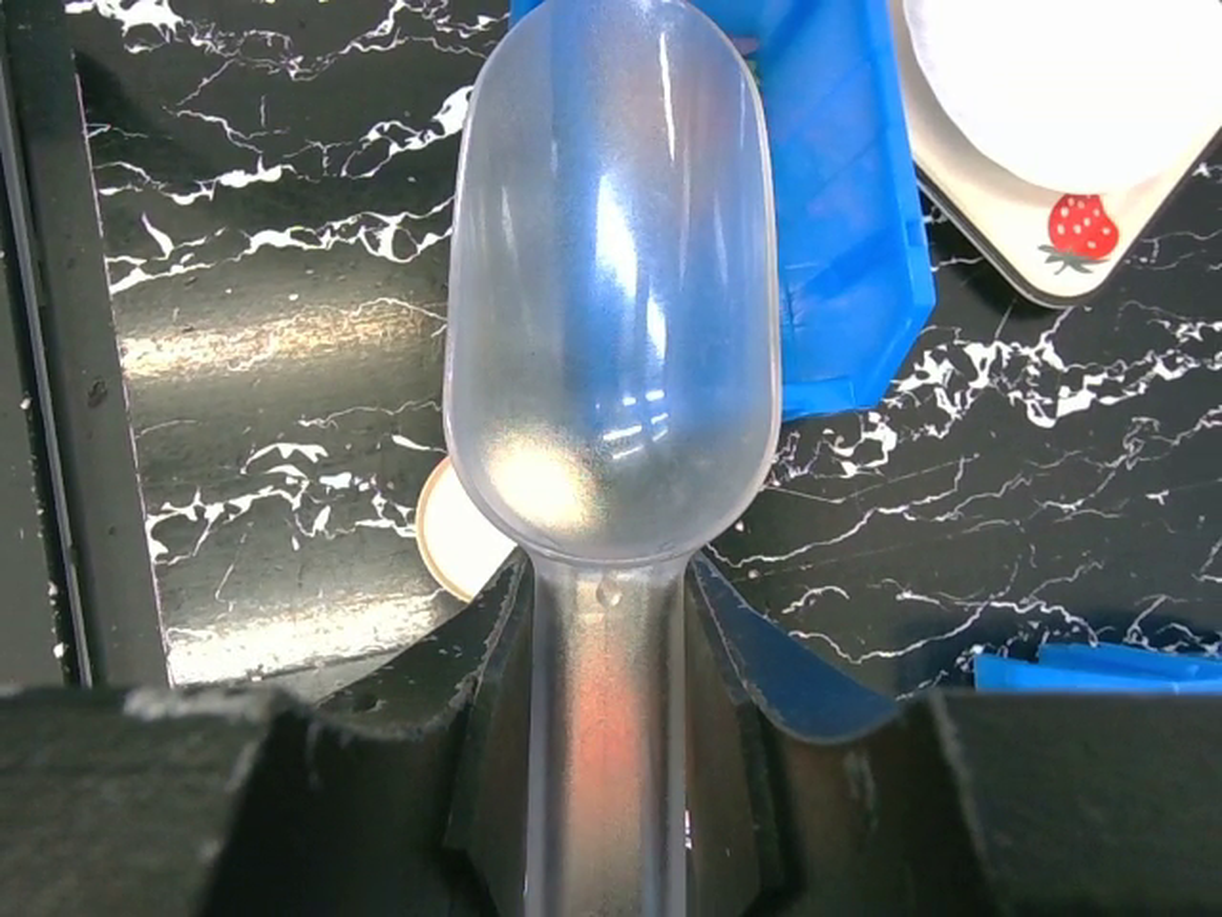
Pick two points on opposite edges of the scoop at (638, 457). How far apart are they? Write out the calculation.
Actual size ≈ 5.6 cm
Edge pixels: (453, 457), (768, 457)
Size in the image = 768 - 453 = 315 px
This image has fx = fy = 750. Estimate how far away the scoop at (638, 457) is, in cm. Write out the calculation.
Depth = focal length · actual size / size in the image = 750 · 5.6 / 315 = 13.3 cm
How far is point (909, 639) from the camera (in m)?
0.424
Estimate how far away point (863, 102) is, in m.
0.333
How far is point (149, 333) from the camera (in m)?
0.354
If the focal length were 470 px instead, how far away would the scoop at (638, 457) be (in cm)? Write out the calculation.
Depth = focal length · actual size / size in the image = 470 · 5.6 / 315 = 8.4 cm
